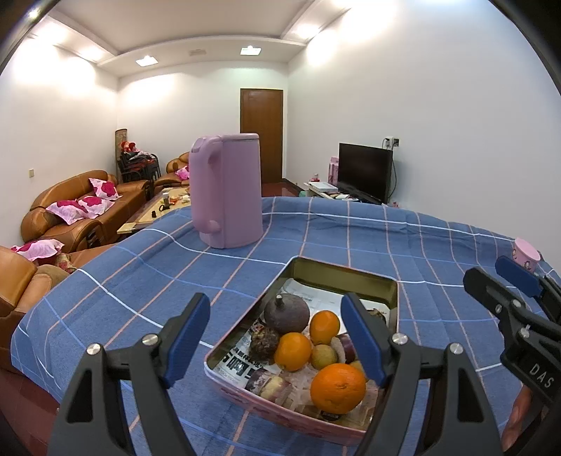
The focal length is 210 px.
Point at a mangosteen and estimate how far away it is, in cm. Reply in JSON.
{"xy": [287, 312], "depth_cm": 20.4}
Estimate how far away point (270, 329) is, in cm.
19.2
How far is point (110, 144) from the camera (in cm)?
287.6
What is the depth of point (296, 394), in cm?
15.8
